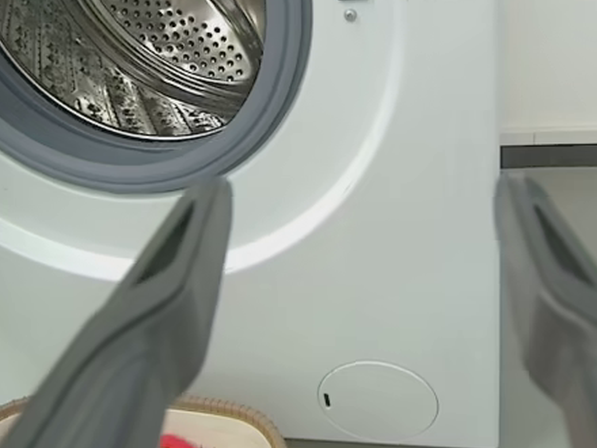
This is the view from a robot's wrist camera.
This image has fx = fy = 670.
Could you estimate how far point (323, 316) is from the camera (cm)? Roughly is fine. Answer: 60 centimeters from the camera.
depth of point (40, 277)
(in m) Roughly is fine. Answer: Looks like 0.64 meters.
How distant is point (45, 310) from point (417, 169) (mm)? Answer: Around 392 millimeters, point to point.
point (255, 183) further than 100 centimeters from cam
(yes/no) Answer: no
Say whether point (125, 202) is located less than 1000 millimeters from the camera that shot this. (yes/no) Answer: yes
